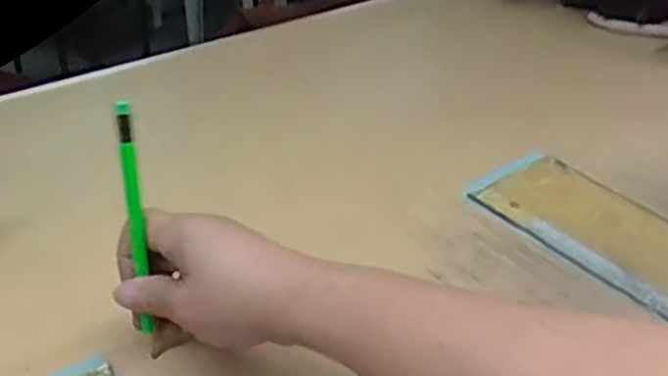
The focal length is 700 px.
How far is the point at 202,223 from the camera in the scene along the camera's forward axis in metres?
0.34

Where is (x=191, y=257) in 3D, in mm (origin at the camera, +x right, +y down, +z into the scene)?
(-68, 33, 332)

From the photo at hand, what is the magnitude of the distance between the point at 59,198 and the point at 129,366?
0.16m

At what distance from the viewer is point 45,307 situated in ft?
1.34

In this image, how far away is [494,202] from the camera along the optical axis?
512mm

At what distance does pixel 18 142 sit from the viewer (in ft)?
1.81

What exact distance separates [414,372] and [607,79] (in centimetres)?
50.1

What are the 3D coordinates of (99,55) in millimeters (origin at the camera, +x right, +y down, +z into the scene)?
(-762, -431, 2279)

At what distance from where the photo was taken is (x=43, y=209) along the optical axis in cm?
48.4

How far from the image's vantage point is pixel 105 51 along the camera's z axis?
7.493 feet

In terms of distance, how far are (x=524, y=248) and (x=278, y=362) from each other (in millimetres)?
196

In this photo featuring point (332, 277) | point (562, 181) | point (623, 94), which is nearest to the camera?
point (332, 277)

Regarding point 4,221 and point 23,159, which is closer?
point 4,221

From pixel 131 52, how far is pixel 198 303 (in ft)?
7.03

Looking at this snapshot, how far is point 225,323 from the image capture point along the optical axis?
322mm

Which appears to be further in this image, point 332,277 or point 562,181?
point 562,181

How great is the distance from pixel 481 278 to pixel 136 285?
21.5 centimetres

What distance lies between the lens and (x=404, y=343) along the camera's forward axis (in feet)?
0.94

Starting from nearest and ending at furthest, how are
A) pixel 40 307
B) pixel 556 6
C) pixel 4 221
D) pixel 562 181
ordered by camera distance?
pixel 40 307, pixel 4 221, pixel 562 181, pixel 556 6

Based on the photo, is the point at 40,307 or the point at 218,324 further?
the point at 40,307

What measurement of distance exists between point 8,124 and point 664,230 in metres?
0.50

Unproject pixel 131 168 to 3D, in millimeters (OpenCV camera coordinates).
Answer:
(-97, -9, 336)

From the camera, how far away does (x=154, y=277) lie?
35.7cm
